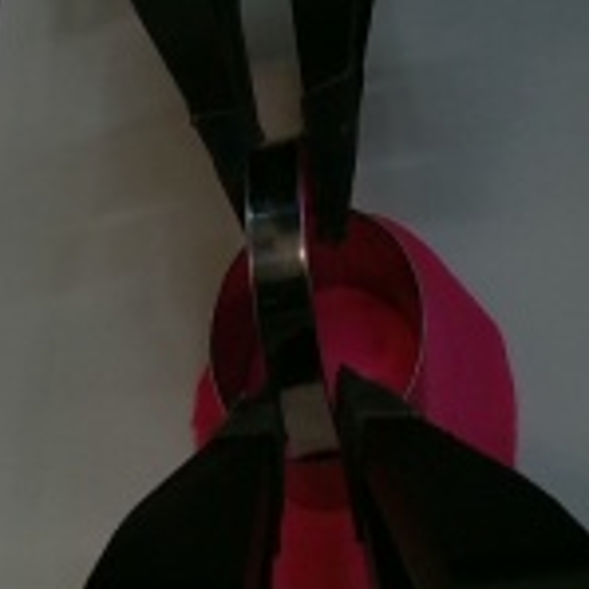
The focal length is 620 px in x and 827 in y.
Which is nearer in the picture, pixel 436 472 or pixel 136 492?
pixel 436 472

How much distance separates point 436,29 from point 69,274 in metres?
0.145

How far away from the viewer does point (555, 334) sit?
0.583 feet

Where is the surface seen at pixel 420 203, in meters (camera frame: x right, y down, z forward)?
(0.040, -0.022, 0.201)

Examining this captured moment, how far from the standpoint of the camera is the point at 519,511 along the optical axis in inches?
3.26

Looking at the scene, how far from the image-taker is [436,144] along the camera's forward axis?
207 mm

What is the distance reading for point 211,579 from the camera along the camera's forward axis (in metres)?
0.073

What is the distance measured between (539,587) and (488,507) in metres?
0.014

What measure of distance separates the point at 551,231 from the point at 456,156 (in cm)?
3.5

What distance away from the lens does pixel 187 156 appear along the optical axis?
0.223 metres

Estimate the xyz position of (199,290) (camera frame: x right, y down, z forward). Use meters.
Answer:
(-0.031, -0.001, 0.203)

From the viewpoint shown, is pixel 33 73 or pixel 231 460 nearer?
pixel 231 460

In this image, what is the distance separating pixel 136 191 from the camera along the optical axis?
0.727 ft

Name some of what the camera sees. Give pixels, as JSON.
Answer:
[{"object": "cutter", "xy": [286, 251]}]

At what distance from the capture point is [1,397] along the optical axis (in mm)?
202

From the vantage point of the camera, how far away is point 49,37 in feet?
0.847

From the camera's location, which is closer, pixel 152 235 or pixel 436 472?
pixel 436 472

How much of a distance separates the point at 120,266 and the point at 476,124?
0.124m
